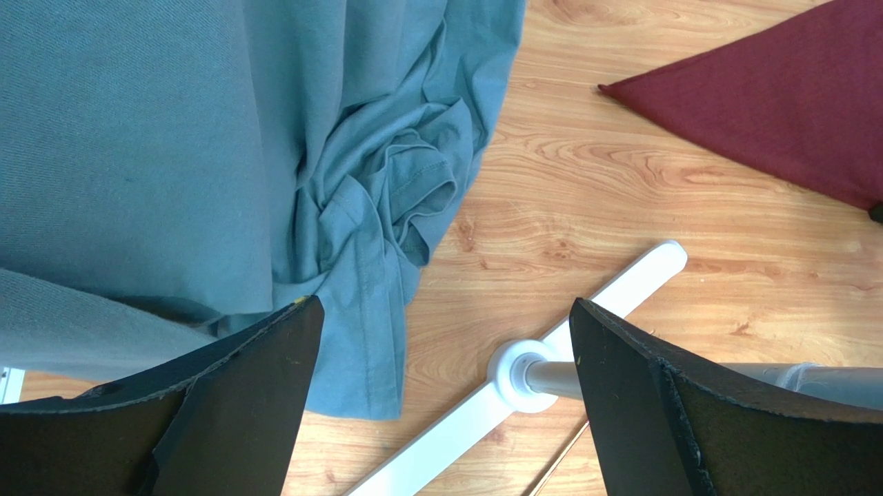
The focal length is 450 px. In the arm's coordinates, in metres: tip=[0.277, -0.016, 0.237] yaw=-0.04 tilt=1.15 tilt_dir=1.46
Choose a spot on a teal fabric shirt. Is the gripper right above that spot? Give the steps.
Teal fabric shirt: pixel (246, 136)
Where the gripper would land: (401, 346)
Error right in the image ≈ -0.077 m
Error up in the image ≈ 0.068 m
Image right, in the arm's axes = (cos(yaw), sin(yaw)) = (cos(-0.04), sin(-0.04)) = (0.999, -0.040)
Image up, in the arm's axes = (-sin(yaw), cos(yaw)) = (0.040, 0.999)
Move = error right × image right + error up × image up = -0.077 × (0.999, -0.040) + 0.068 × (0.040, 0.999) = (-0.074, 0.071) m
Target = tip + move = (0.277, -0.016) + (-0.074, 0.071) = (0.203, 0.055) m
Length of the move = √((-0.074)² + 0.071²) = 0.103 m
Lined up (within 0.02 m)? 0.103 ≥ 0.02, so no
